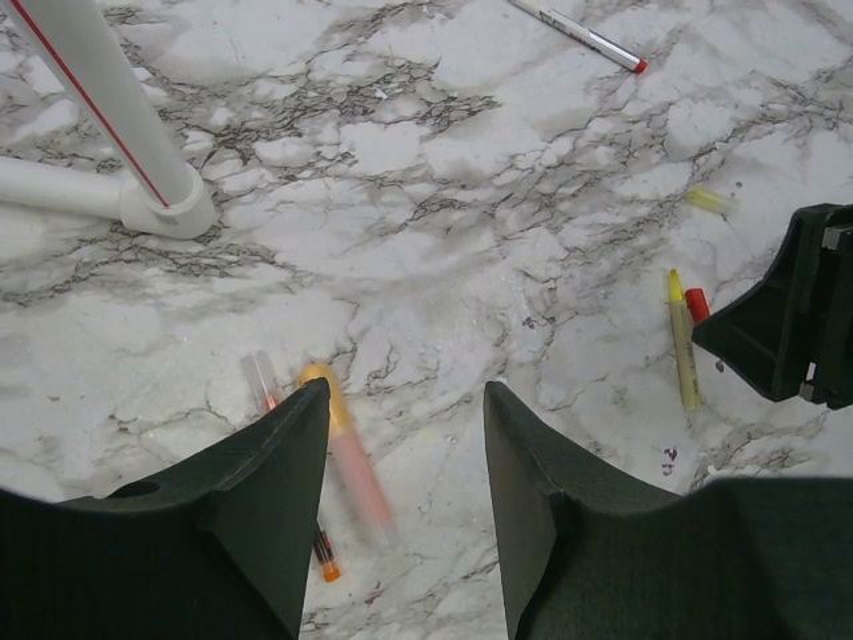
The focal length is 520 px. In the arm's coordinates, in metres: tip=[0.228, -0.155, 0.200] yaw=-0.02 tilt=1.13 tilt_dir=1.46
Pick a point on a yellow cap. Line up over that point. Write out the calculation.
Yellow cap: at (339, 414)
Where the gripper would land: (362, 430)
Offset right in the picture ≈ -0.015 m
Offset up in the picture ≈ 0.010 m
Picture right, in the arm's axes = (cos(yaw), sin(yaw)) = (cos(-0.02), sin(-0.02)) = (1.000, -0.020)
Picture up, in the arm's axes = (-sin(yaw), cos(yaw)) = (0.020, 1.000)
Move = offset right × picture right + offset up × picture up = -0.015 × (1.000, -0.020) + 0.010 × (0.020, 1.000) = (-0.015, 0.010) m
Target = tip + move = (0.228, -0.155) + (-0.015, 0.010) = (0.213, -0.145) m
Distance to move = √((-0.015)² + 0.010²) = 0.018 m
Lined up before moving (within 0.02 m)? 0.018 < 0.02, so yes
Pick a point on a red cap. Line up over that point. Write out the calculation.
Red cap: at (695, 296)
Where the gripper would land: (362, 430)
Offset right in the picture ≈ 0.240 m
Offset up in the picture ≈ 0.098 m
Picture right, in the arm's axes = (cos(yaw), sin(yaw)) = (cos(-0.02), sin(-0.02)) = (1.000, -0.020)
Picture up, in the arm's axes = (-sin(yaw), cos(yaw)) = (0.020, 1.000)
Move = offset right × picture right + offset up × picture up = 0.240 × (1.000, -0.020) + 0.098 × (0.020, 1.000) = (0.242, 0.093) m
Target = tip + move = (0.228, -0.155) + (0.242, 0.093) = (0.470, -0.062) m
Distance to move = √(0.242² + 0.093²) = 0.259 m
Lined up before moving (within 0.02 m)? 0.259 ≥ 0.02, so no
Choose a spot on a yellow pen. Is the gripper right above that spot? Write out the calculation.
Yellow pen: at (688, 380)
Where the gripper would land: (362, 430)
Offset right in the picture ≈ 0.229 m
Offset up in the picture ≈ 0.037 m
Picture right, in the arm's axes = (cos(yaw), sin(yaw)) = (cos(-0.02), sin(-0.02)) = (1.000, -0.020)
Picture up, in the arm's axes = (-sin(yaw), cos(yaw)) = (0.020, 1.000)
Move = offset right × picture right + offset up × picture up = 0.229 × (1.000, -0.020) + 0.037 × (0.020, 1.000) = (0.230, 0.032) m
Target = tip + move = (0.228, -0.155) + (0.230, 0.032) = (0.458, -0.123) m
Distance to move = √(0.230² + 0.032²) = 0.232 m
Lined up (within 0.02 m)? 0.232 ≥ 0.02, so no
